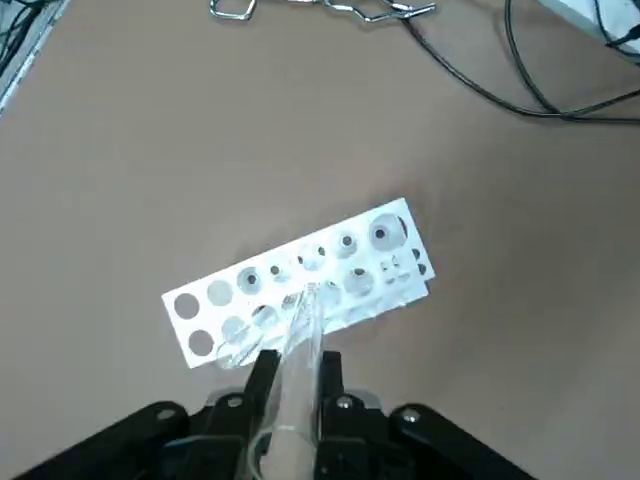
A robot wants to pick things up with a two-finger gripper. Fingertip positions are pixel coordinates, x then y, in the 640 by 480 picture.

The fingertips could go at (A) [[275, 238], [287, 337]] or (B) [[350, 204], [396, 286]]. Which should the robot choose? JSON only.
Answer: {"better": "A", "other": "off_balance"}

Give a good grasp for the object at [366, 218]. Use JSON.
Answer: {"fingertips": [[278, 235], [309, 312]]}

